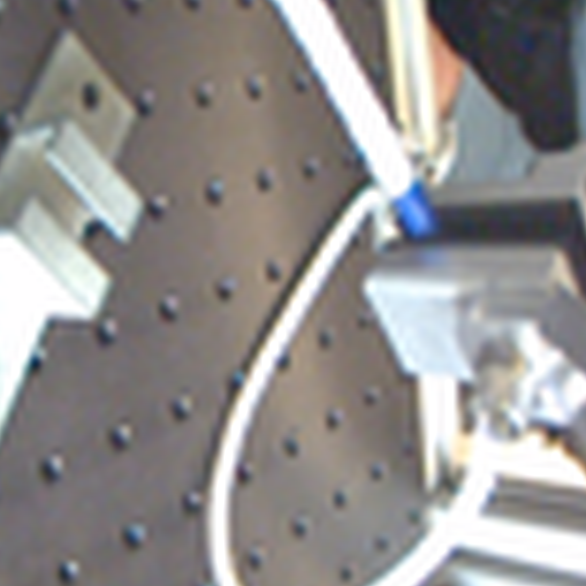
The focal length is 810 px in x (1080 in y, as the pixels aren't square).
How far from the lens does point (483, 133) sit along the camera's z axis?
0.989 m

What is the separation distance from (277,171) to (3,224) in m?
0.125

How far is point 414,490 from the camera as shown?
14.32 inches

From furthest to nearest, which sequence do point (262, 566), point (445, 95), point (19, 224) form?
point (445, 95) → point (262, 566) → point (19, 224)

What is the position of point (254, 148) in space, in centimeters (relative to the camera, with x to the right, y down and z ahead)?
(-1.3, -3.9, 28.6)

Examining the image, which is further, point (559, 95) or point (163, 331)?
point (559, 95)

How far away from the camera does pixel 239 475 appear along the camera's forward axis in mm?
285

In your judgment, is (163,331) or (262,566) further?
(262,566)

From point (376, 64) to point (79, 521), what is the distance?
7.52 inches

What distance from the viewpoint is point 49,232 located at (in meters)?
0.193

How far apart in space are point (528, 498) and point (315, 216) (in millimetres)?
161

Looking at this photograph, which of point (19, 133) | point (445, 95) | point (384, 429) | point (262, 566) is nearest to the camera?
point (19, 133)

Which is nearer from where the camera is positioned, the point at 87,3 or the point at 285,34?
the point at 87,3

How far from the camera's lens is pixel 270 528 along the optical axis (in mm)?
294

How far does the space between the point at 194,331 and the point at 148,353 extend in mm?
20

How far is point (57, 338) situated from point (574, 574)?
0.886 ft

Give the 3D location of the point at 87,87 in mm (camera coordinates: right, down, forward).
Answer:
(-61, -46, 233)

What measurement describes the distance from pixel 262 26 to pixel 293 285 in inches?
2.86

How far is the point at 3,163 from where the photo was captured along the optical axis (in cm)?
21.1

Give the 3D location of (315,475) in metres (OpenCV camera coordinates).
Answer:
(0.009, 0.053, 0.312)

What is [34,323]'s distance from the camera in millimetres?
218

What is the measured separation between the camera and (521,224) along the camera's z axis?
124 mm

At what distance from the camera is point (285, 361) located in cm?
30.1
